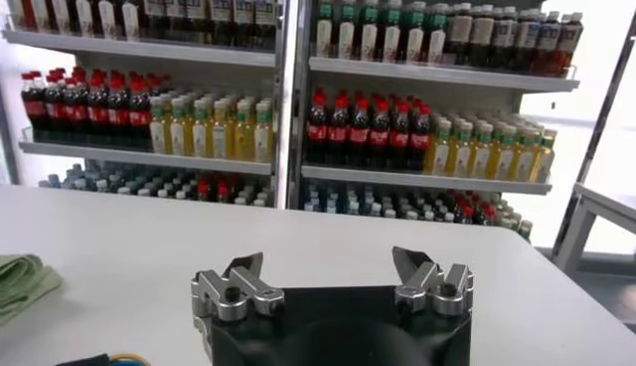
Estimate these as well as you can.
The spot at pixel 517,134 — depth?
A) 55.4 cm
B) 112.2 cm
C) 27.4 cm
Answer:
B) 112.2 cm
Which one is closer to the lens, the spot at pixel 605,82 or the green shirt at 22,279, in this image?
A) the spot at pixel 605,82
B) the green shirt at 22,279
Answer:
B) the green shirt at 22,279
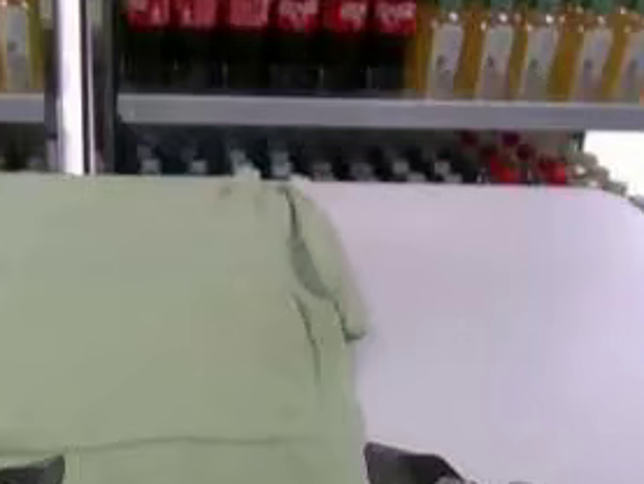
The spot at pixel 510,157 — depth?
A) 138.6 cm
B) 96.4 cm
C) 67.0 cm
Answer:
A) 138.6 cm
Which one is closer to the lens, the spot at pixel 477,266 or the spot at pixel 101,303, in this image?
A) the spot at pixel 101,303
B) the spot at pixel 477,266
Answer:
A) the spot at pixel 101,303
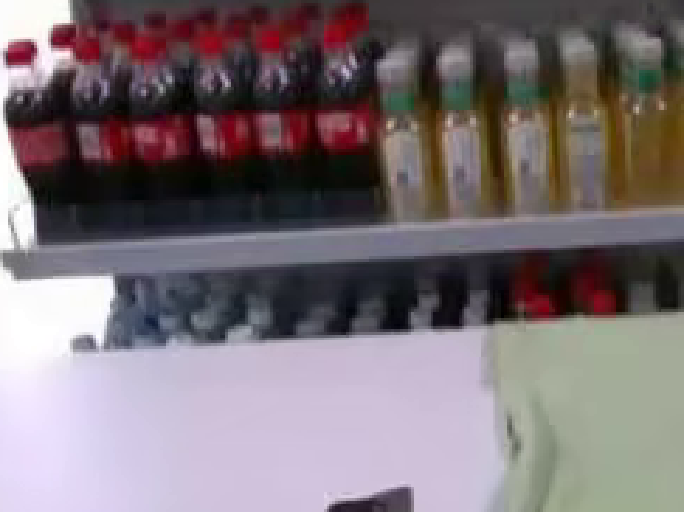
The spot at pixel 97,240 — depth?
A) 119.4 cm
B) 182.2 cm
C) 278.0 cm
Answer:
A) 119.4 cm
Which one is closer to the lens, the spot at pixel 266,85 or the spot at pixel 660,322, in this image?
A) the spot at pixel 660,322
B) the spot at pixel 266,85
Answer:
A) the spot at pixel 660,322
